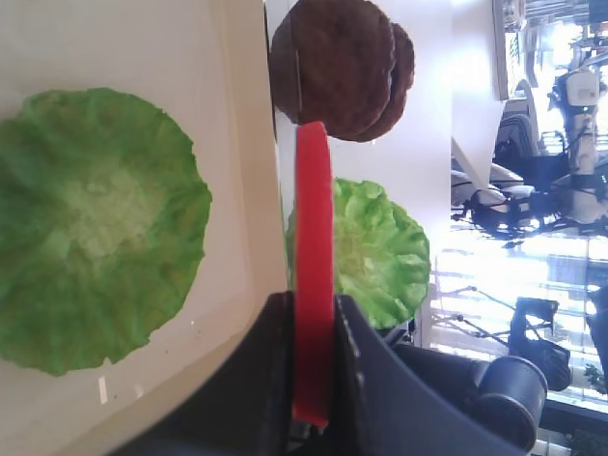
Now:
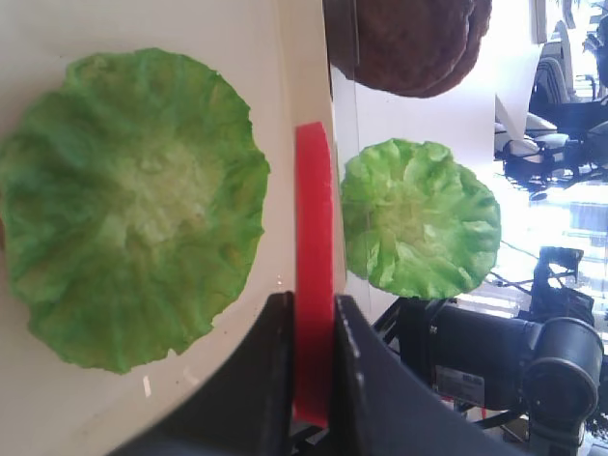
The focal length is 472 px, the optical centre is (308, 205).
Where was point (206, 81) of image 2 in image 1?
[152, 118]
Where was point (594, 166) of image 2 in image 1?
[558, 217]
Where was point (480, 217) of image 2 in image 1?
[411, 251]
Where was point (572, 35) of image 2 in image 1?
[536, 93]
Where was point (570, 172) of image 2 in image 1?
[536, 222]
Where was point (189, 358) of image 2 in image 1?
[129, 373]
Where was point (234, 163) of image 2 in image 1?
[176, 191]
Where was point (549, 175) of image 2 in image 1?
[516, 224]
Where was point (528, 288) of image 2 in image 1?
[505, 339]
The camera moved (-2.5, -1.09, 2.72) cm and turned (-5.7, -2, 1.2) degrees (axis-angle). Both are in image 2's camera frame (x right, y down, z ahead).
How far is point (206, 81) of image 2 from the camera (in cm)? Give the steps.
Same point in image 1: (152, 118)
Lens distortion: small
With the camera's turn undone = (152, 118) rotated by (5.7, 2, -1.2) degrees = (164, 73)
Parallax in x = 164 - 206 = -42 px
Pixels from centre = 164 - 308 = -144 px
Depth = (focal length × move right - pixels from centre × move ahead) / parallax = (472 × (-2.5) - (-144) × 2.72) / (-42) = (-1180 - (-391.68)) / (-42) = -788.32 / (-42) = 18.8 cm
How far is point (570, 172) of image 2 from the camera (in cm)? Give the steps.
Same point in image 1: (536, 222)
Lens distortion: small
With the camera's turn undone = (536, 222) rotated by (5.7, 2, -1.2) degrees = (557, 170)
Parallax in x = 557 - 570 = -13 px
Pixels from centre = 557 - 308 = 249 px
Depth = (focal length × move right - pixels from centre × move ahead) / parallax = (472 × (-2.5) - 249 × 2.72) / (-13) = (-1180 - 677.28) / (-13) = -1857.28 / (-13) = 142.9 cm
